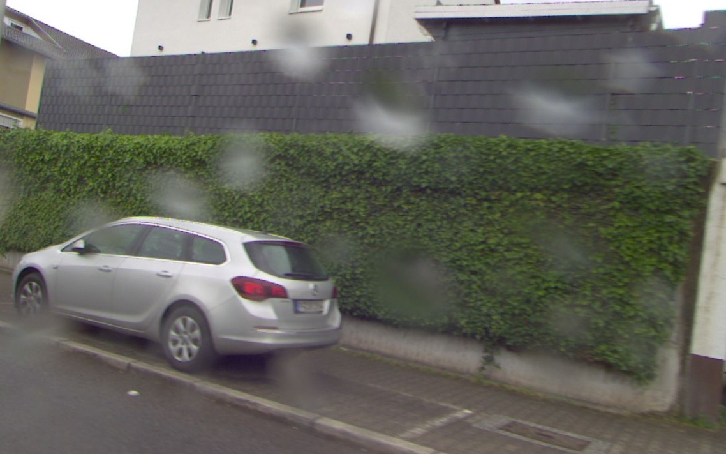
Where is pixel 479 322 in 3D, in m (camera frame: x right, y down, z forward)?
(1.51, 1.20, 8.20)

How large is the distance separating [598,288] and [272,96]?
636 centimetres

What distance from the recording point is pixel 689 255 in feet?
24.5

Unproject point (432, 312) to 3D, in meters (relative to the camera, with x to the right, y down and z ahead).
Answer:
(0.94, 1.11, 8.53)

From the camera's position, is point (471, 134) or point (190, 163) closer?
point (471, 134)

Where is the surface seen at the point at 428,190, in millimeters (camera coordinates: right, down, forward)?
(896, -483, 8740)

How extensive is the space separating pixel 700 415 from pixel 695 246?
1.85 meters

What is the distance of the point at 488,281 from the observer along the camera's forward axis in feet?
26.9

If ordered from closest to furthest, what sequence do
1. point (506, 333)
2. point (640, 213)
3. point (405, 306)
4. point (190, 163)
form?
point (640, 213), point (506, 333), point (405, 306), point (190, 163)

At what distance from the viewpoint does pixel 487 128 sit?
913 centimetres

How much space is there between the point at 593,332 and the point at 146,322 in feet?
16.8

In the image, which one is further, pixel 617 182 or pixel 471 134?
pixel 471 134

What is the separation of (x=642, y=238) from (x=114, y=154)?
30.7 feet

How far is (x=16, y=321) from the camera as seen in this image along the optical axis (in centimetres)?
777

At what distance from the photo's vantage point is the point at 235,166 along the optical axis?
10.5 metres

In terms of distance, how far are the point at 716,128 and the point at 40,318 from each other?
27.8 feet

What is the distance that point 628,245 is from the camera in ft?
24.5

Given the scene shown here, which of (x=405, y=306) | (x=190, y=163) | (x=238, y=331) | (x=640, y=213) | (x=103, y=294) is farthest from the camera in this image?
(x=190, y=163)

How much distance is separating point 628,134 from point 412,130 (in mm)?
3038

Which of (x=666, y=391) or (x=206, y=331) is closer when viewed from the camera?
(x=206, y=331)

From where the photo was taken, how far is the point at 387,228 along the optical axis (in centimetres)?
895

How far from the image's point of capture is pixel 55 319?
773cm

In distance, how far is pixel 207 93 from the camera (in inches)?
473
